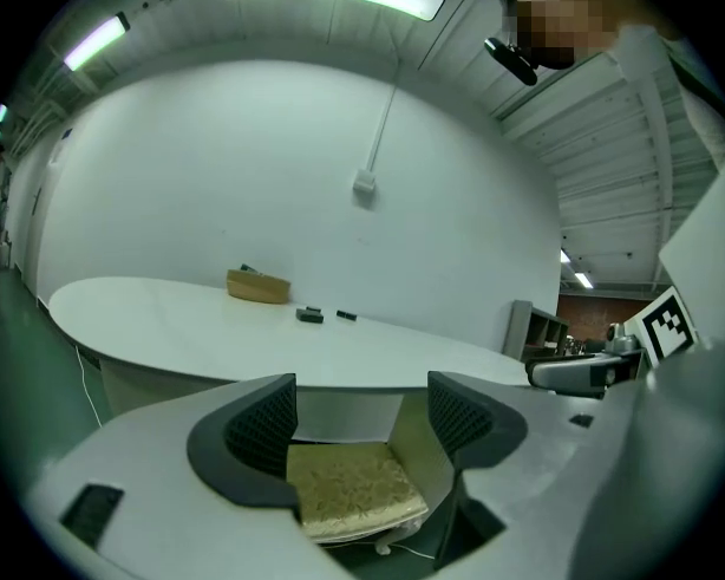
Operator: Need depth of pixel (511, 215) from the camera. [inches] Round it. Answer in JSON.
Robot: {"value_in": 41}
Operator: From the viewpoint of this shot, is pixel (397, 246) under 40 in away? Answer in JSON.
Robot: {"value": true}
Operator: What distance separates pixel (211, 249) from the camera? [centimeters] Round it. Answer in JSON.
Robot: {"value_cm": 65}
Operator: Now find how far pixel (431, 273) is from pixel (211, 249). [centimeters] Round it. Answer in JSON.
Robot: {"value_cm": 105}
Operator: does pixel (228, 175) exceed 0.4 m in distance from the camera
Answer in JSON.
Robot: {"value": true}
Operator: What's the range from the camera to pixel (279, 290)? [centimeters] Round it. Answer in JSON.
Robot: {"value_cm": 61}
